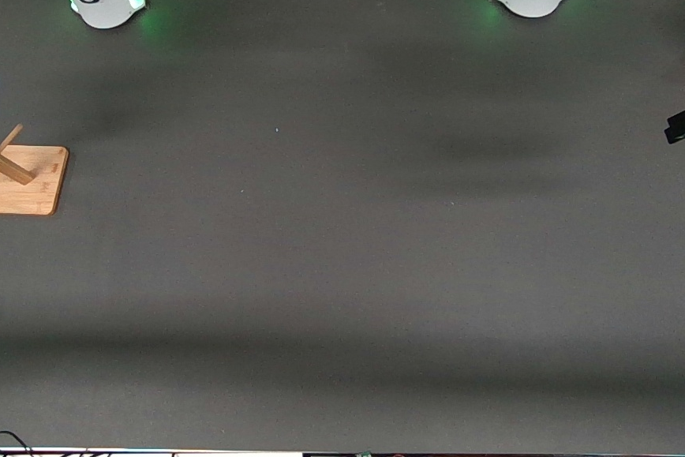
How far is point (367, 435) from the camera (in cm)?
93.4
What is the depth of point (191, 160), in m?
1.14
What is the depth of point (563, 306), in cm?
99.1
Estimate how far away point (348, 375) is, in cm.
97.1
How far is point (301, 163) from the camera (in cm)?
112.5
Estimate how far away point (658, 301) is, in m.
0.99
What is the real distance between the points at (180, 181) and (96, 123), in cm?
25.0
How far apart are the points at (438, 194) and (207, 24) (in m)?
0.69
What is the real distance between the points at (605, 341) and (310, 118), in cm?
73.1
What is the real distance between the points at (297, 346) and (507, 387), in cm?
39.6
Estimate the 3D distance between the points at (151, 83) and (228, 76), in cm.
18.2
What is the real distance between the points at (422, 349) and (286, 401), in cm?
27.4
